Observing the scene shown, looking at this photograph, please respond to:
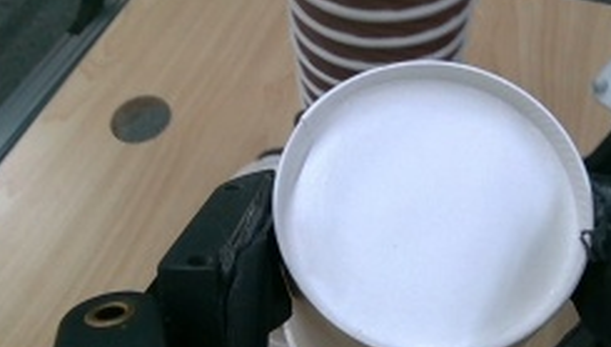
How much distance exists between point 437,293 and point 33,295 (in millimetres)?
376

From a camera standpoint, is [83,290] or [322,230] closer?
[322,230]

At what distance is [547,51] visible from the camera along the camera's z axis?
459 millimetres

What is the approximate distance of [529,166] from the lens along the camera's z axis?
91 millimetres

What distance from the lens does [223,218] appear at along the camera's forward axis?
0.285 feet

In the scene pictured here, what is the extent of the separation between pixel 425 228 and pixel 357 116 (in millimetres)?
24

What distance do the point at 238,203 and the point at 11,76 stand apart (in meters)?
1.570

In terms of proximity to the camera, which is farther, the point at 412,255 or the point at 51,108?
the point at 51,108

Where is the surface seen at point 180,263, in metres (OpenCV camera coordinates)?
(-0.017, 0.012, 0.075)

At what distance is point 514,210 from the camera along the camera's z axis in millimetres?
87

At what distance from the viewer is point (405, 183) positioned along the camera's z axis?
3.58 inches

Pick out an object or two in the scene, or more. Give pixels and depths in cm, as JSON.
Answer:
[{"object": "white cup", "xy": [430, 243], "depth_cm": 8.6}]

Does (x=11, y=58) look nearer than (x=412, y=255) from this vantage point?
No

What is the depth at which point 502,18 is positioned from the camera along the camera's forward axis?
48.6 centimetres

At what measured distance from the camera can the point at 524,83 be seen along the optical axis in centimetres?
44.1

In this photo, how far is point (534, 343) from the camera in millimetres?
326

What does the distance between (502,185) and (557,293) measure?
0.020 m

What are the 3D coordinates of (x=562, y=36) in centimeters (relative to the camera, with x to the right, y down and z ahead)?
(23.0, -12.3, 46.7)
